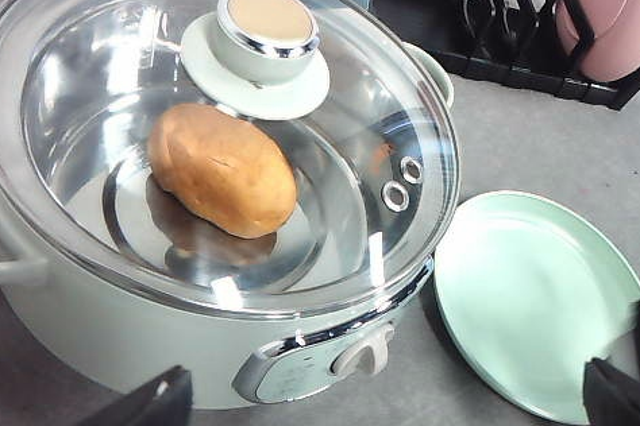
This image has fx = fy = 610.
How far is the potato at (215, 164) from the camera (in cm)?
33.9
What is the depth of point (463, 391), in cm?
44.0
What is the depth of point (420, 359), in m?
0.441
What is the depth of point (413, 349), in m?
0.444
